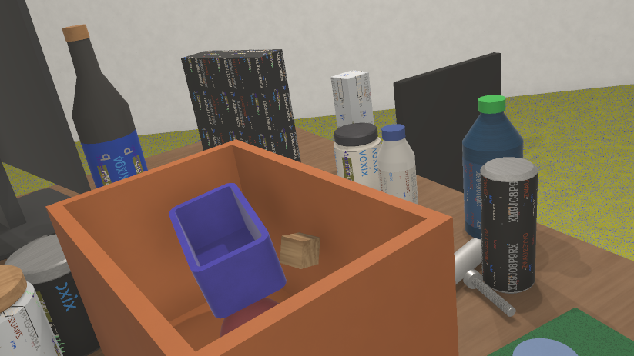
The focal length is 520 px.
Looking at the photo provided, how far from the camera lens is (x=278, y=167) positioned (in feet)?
1.65

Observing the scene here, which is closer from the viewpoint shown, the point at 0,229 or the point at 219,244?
the point at 219,244

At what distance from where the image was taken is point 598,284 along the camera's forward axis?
52.8cm

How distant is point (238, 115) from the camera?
30.98 inches

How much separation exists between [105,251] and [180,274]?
8.7cm

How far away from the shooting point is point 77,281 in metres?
0.49

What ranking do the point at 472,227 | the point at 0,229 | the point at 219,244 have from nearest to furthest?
1. the point at 219,244
2. the point at 472,227
3. the point at 0,229

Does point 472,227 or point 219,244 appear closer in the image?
point 219,244

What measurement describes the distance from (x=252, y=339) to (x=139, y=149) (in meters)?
0.56

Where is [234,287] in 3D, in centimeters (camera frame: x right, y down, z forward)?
(-7.1, 9.4, 45.1)

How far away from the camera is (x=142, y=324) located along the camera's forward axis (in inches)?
11.59

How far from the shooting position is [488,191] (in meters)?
0.50

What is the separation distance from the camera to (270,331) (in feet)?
0.91

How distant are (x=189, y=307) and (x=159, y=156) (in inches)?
23.36

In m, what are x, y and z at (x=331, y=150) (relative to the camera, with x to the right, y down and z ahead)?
(0.028, -0.053, 1.000)

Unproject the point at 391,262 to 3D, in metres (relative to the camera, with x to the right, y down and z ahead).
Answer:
(0.047, 0.053, 0.327)

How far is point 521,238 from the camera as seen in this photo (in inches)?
19.89

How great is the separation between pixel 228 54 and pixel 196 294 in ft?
1.19

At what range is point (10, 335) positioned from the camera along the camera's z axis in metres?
0.43

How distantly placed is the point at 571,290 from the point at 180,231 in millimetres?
392

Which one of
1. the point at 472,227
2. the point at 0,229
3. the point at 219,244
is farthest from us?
the point at 0,229

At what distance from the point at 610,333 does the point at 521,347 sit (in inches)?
8.82
